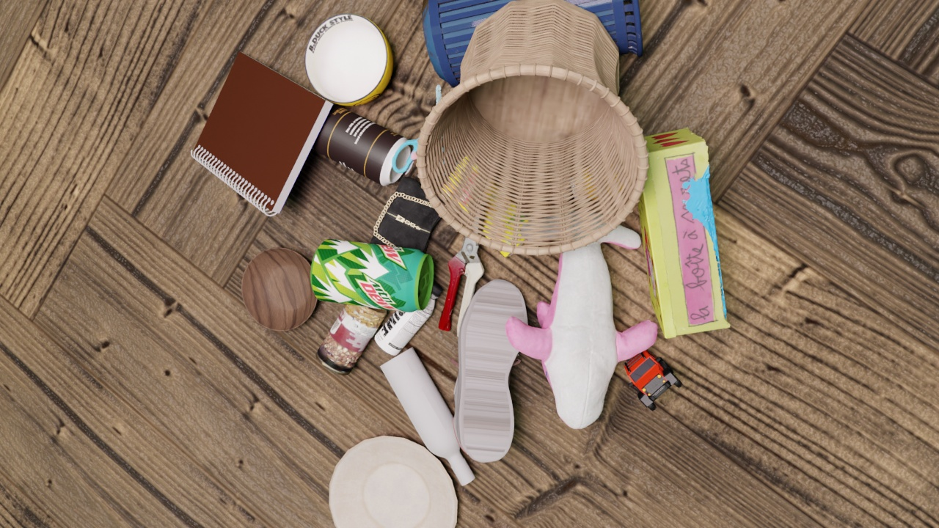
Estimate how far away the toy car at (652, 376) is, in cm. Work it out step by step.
Edge pixels: (623, 363), (655, 408)
Real size ≈ 6.8 cm
Apparent size = √((655 − 623)² + (408 − 363)²) = 55 px
Focal length ≈ 670 px
Distance = focal length × real size ÷ apparent size = 670 × 6.8 ÷ 55 = 82.8 cm
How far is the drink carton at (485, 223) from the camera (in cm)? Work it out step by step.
Edge pixels: (452, 171), (522, 244)
Real size ≈ 13.5 cm
Apparent size = √((522 − 452)² + (244 − 171)²) = 101 px
Distance = focal length × real size ÷ apparent size = 670 × 13.5 ÷ 101 = 89.6 cm
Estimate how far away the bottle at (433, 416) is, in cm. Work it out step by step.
Edge pixels: (395, 356), (468, 482)
Real size ≈ 19.9 cm
Apparent size = √((468 − 395)² + (482 − 356)²) = 146 px
Distance = focal length × real size ÷ apparent size = 670 × 19.9 ÷ 146 = 91.3 cm
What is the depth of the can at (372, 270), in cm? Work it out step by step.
Edge pixels: (310, 270), (433, 285)
Real size ≈ 16.2 cm
Apparent size = √((433 − 310)² + (285 − 270)²) = 124 px
Distance = focal length × real size ÷ apparent size = 670 × 16.2 ÷ 124 = 87.5 cm
